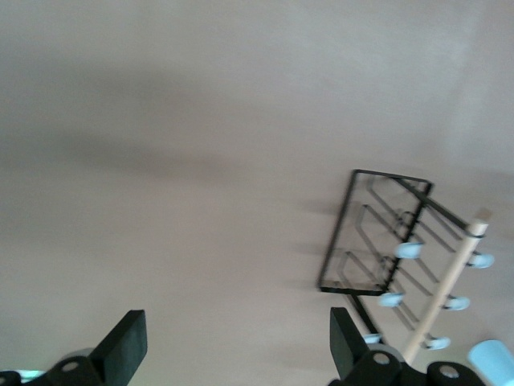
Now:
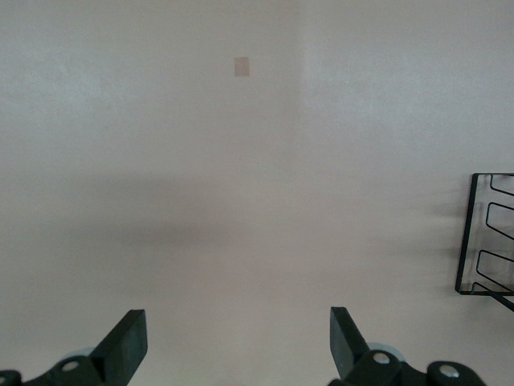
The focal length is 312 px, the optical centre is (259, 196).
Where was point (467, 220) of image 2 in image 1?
[339, 218]
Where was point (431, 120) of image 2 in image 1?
[316, 99]
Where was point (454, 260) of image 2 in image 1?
[319, 257]
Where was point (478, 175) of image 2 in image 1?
[357, 172]
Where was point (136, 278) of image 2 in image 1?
out of view
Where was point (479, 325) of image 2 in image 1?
hidden
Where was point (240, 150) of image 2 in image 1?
[64, 99]
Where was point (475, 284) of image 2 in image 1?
[337, 282]
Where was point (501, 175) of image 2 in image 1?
[383, 176]
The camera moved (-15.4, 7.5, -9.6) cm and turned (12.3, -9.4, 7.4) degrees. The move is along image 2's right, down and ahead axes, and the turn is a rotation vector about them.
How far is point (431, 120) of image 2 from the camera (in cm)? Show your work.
Match in image 1: (316, 99)
Lens distortion: small
With the camera's turn undone = (316, 99) rotated by (-12.3, 9.4, -7.4) degrees = (358, 157)
Shift in x = 358 - 431 = -73 px
Pixels from centre = 358 - 259 = 99 px
Depth = (focal length * move right - pixels from centre * move ahead) / shift = (312 * (-15.4) - 99 * (-9.6)) / (-73) = (-4804.8 - (-950.4)) / (-73) = -3854.4 / (-73) = 52.8 cm
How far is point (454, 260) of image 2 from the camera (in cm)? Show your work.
Match in image 1: (319, 257)
Lens distortion: small
With the camera's turn undone = (319, 257) rotated by (-12.3, 9.4, -7.4) degrees = (394, 323)
Shift in y = 323 - 260 = 63 px
Pixels from centre = 323 - 196 = 127 px
Depth = (focal length * move down - pixels from centre * move ahead) / shift = (312 * 7.5 - 127 * (-9.6)) / 63 = (2340 - (-1219.2)) / 63 = 3559.2 / 63 = 56.5 cm
